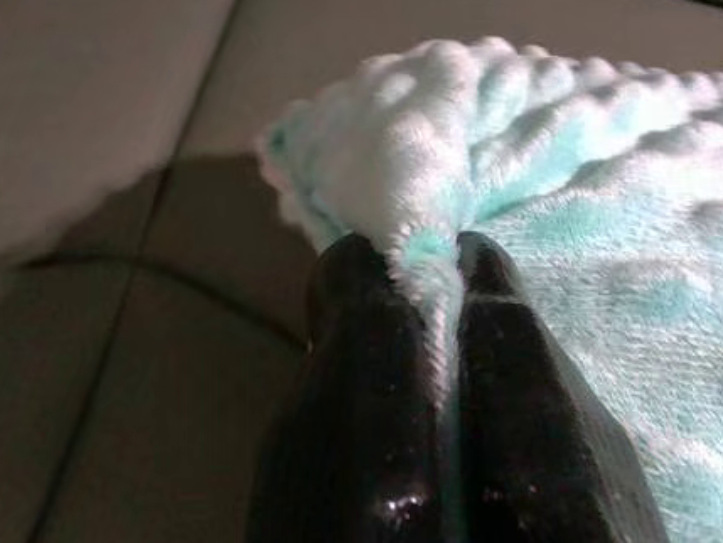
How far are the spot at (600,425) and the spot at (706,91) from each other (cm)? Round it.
Approx. 14cm.
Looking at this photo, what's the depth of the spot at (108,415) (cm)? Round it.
Approx. 30cm.
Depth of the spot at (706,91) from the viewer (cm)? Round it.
Approx. 17cm.
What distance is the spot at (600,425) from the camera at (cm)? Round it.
Approx. 7cm.
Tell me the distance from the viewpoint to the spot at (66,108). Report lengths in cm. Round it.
Approx. 36cm.
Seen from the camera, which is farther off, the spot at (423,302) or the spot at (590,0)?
The spot at (590,0).
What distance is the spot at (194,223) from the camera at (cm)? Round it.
Approx. 35cm.
